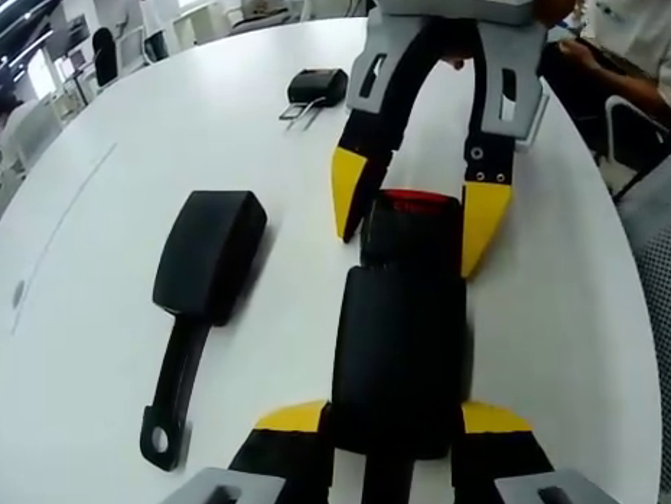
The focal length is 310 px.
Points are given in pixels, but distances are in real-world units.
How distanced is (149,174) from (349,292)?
253 millimetres

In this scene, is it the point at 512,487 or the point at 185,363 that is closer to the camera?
the point at 512,487

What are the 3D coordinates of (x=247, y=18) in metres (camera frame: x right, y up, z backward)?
(-0.826, 1.921, -1.917)

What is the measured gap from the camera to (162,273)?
0.495 ft

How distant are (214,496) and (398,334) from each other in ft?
0.29

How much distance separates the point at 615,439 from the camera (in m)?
0.08

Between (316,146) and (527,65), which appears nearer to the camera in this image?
(527,65)

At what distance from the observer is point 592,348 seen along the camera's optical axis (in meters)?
0.11

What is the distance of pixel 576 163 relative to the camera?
186mm

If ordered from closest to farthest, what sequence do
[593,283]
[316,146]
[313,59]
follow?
[593,283] < [316,146] < [313,59]

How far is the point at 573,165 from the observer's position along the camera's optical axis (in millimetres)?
185

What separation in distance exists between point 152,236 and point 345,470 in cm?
20.4

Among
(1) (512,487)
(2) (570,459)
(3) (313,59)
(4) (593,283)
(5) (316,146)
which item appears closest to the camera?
(1) (512,487)

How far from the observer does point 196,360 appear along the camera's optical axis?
14.5 centimetres

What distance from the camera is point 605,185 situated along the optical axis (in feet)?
0.56

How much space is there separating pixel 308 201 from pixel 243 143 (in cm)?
10.7

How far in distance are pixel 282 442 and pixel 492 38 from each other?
0.19m

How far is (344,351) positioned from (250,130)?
8.93 inches

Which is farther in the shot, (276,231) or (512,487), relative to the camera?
(276,231)

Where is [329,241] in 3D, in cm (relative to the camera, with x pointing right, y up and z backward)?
(-0.3, 0.6, -17.4)

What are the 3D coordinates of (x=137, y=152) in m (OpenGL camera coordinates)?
(-0.243, 0.118, -0.298)

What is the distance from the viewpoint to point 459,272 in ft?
0.46

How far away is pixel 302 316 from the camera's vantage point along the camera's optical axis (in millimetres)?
151
